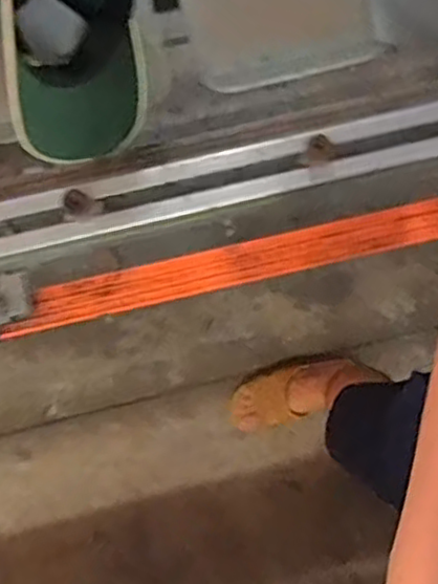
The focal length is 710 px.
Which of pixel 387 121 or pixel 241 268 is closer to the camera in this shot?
pixel 387 121

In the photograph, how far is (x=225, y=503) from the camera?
1.36m

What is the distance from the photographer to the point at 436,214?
3.136 ft

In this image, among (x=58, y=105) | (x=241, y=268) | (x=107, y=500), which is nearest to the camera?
(x=58, y=105)

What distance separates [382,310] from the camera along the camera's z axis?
1392mm

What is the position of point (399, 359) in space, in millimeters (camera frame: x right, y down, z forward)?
(355, 131, 1390)

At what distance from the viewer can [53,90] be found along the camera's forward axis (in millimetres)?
666

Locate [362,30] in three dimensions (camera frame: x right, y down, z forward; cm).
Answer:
(14.5, -26.4, 70.1)

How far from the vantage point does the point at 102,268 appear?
0.98m

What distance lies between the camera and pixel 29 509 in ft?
4.53

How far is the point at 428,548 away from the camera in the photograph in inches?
16.87

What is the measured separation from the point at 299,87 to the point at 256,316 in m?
0.75

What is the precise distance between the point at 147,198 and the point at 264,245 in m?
0.30

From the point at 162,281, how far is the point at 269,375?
461 mm

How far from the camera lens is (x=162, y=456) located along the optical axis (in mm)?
1388

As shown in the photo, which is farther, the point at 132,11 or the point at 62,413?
the point at 62,413

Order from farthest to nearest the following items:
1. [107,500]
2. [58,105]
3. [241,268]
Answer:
1. [107,500]
2. [241,268]
3. [58,105]

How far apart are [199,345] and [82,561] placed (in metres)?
0.45

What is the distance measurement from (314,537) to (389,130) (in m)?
0.90

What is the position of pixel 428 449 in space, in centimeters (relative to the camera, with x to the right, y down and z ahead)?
(12.6, 9.4, 42.7)

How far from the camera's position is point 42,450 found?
4.600 feet

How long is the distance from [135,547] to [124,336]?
39.4 cm

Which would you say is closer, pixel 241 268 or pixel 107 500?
pixel 241 268
